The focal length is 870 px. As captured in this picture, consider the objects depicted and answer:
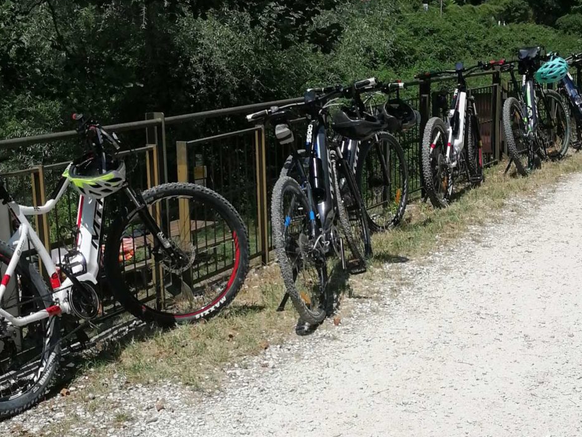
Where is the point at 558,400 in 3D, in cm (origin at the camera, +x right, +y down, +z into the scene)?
(129, 88, 419)

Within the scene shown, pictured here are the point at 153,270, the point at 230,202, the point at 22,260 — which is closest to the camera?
the point at 22,260

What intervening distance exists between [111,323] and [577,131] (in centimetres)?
779

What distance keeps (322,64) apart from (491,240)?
968 centimetres

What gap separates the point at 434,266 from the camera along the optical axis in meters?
6.53

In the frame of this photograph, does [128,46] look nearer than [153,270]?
No

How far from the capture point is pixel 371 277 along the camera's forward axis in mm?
6201

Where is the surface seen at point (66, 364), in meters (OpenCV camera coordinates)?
(-1.25, 0.82, 4.86)

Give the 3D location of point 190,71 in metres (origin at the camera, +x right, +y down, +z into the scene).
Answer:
(-1.70, -2.51, 14.80)

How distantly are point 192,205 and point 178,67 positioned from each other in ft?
32.7

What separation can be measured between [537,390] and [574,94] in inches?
296

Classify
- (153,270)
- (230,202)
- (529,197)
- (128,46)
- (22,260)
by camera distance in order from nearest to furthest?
(22,260) < (153,270) < (230,202) < (529,197) < (128,46)

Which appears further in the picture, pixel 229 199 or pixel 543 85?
pixel 543 85

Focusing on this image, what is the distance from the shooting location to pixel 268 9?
11.1m

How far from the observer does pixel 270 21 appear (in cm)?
1148

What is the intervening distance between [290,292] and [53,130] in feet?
35.9

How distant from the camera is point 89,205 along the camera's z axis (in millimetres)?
4820

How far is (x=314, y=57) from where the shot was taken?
16266mm

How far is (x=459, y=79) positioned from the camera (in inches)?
350

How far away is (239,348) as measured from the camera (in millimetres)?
4965

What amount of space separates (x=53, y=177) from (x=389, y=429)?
2.78 m

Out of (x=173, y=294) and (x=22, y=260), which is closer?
(x=22, y=260)

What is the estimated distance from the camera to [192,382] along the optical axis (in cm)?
453
